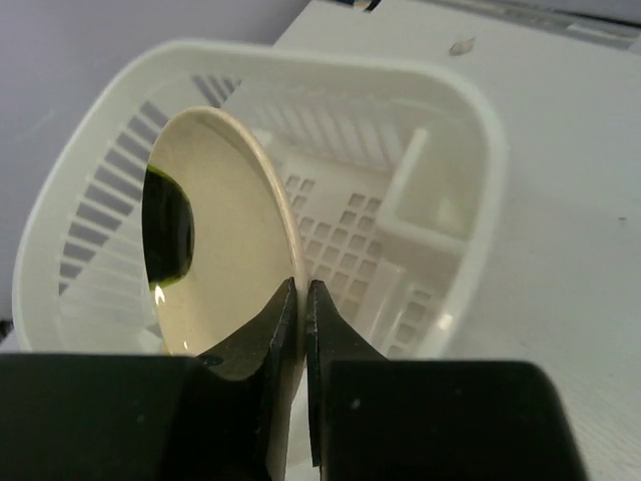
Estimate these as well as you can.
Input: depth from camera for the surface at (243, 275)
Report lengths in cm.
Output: 20.3 centimeters
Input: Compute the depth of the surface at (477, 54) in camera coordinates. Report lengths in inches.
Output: 17.8 inches
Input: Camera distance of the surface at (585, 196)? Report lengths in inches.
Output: 13.9 inches
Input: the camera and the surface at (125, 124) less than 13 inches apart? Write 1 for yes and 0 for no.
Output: 0
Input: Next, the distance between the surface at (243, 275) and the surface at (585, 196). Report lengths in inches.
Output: 12.7 inches
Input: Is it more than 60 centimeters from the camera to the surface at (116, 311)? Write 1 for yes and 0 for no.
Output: 0
